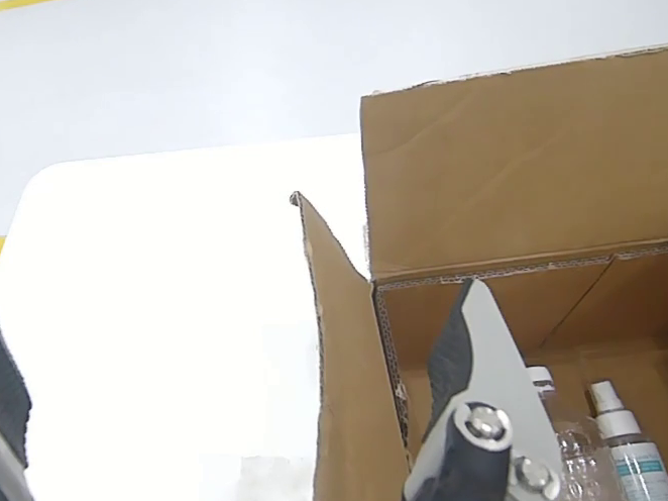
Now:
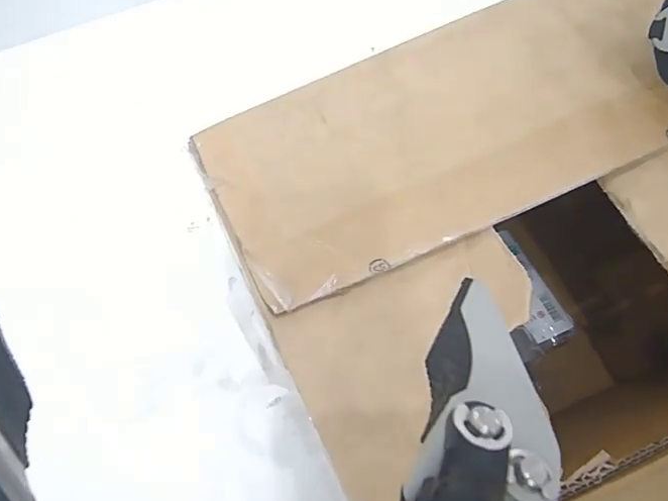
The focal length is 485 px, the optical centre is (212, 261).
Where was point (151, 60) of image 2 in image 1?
[317, 188]
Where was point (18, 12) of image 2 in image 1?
[191, 100]
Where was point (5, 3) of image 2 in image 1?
[182, 91]
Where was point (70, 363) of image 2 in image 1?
[181, 441]
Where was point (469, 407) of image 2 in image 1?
on the gripper
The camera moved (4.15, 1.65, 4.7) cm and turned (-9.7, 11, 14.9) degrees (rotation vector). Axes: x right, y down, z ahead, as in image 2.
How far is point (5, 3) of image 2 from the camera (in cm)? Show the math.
In image 1: (182, 91)
Lens distortion: too large to triangulate
Depth ≈ 143.8 cm
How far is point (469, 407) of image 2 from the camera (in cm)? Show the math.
In image 1: it moves with the camera, so can't triangulate
Depth ≈ 9.2 cm
